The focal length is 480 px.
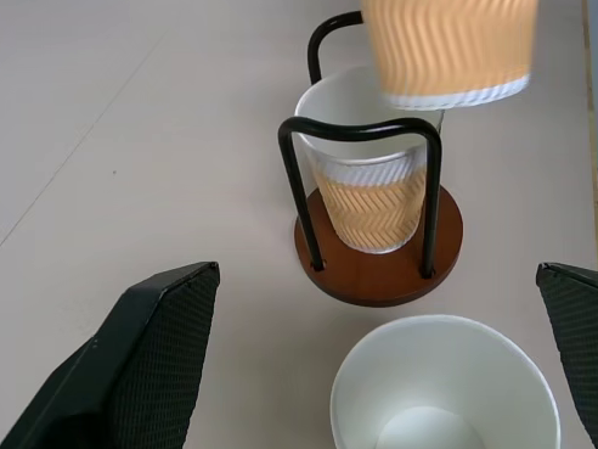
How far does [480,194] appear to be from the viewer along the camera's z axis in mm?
307

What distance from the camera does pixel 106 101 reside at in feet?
1.44

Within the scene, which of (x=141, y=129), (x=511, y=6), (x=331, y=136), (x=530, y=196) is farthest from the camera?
(x=141, y=129)

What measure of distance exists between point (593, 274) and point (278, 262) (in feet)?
0.75

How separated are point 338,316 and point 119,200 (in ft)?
0.63

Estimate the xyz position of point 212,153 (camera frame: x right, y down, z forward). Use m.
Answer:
(-0.066, -0.054, 0.373)

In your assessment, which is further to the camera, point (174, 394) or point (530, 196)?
point (530, 196)

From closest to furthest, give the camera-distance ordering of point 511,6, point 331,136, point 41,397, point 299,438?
point 41,397
point 511,6
point 331,136
point 299,438

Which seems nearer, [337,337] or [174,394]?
[174,394]

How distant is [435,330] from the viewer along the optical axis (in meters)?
0.18

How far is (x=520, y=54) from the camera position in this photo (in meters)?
0.16

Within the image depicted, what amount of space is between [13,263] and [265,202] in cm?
18.0

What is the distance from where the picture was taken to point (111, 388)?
0.06m

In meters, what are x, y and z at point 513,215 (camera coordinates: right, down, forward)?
(0.134, -0.005, 0.292)

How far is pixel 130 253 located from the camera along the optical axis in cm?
32.7

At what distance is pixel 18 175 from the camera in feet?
1.30

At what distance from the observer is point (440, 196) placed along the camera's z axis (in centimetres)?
30.0

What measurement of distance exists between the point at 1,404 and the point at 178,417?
0.845ft

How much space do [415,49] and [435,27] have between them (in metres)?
0.01

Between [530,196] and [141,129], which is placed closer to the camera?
[530,196]

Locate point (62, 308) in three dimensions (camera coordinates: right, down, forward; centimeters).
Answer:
(-15.0, 5.4, 31.0)

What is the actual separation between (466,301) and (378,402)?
88mm

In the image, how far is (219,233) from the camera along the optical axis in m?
0.33
